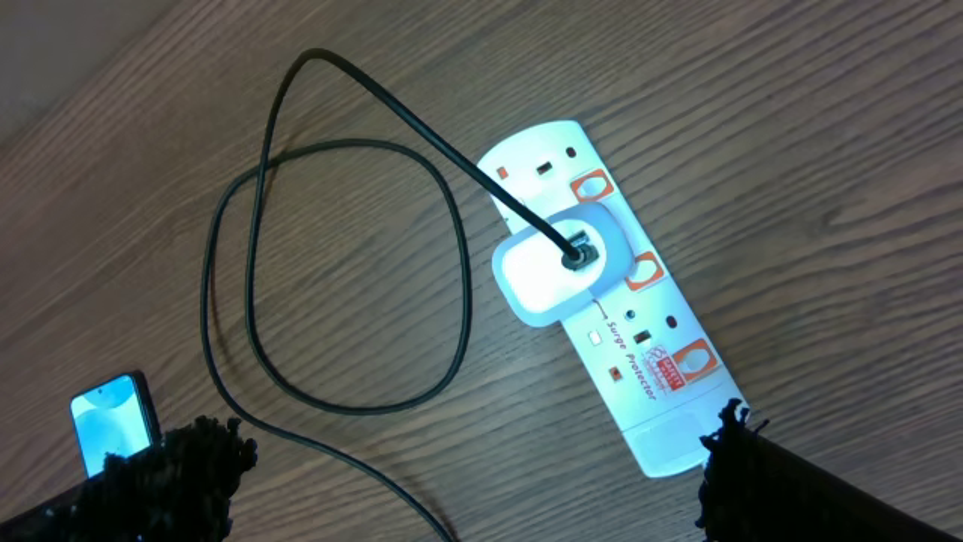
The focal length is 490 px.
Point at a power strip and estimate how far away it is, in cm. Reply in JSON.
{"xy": [664, 381], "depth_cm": 26.0}
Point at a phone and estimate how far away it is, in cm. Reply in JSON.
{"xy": [112, 411], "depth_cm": 38.6}
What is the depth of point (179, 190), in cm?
38.6
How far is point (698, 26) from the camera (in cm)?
28.7
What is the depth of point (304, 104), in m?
0.357
